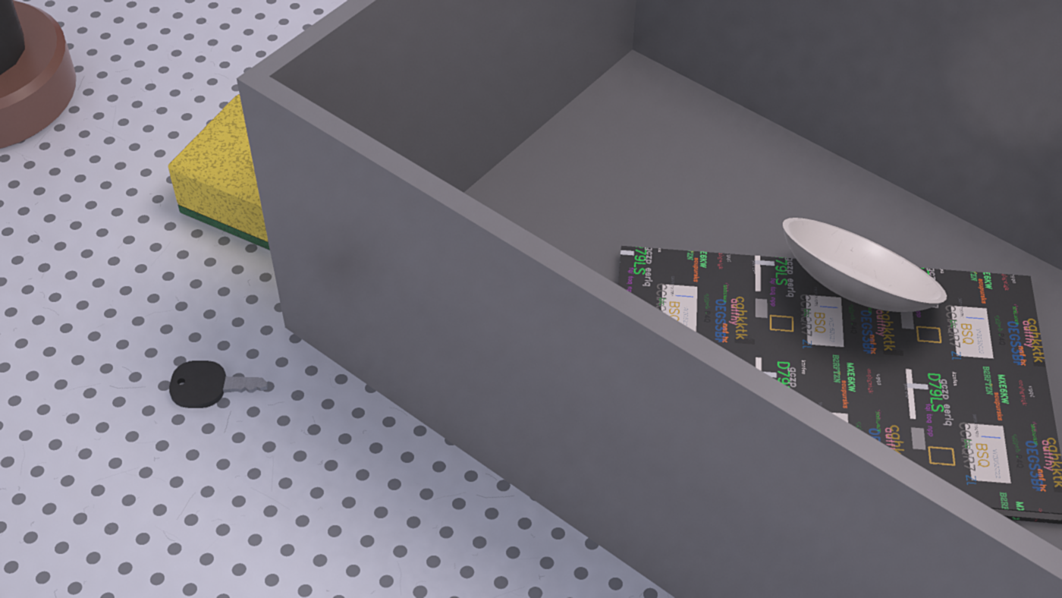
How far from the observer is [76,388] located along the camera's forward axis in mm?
730

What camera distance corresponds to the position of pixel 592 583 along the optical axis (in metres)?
0.661

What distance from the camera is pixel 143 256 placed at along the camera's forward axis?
2.584 feet

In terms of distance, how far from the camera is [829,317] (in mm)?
747

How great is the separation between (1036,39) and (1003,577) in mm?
317

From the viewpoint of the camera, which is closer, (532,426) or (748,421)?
(748,421)

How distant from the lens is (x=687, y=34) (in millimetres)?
857

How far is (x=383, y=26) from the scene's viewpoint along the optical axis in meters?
0.676

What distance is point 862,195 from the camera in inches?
32.14

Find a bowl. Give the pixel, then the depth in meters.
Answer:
(861, 265), 0.767 meters

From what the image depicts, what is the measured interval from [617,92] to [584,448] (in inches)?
12.19

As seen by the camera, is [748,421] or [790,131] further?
[790,131]

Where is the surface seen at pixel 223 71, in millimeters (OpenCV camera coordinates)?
(-187, -138, 886)

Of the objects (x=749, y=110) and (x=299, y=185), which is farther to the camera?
(x=749, y=110)

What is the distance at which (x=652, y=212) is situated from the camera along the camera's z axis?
0.807 m

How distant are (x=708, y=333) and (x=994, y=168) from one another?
17.9cm

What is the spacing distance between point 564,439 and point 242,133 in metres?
0.282

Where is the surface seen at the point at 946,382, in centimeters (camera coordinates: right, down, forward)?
(20.6, 4.2, 72.0)
